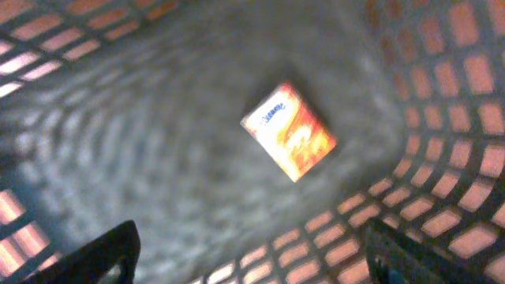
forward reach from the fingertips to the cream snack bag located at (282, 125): 139 mm
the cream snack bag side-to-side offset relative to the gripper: right 27 mm
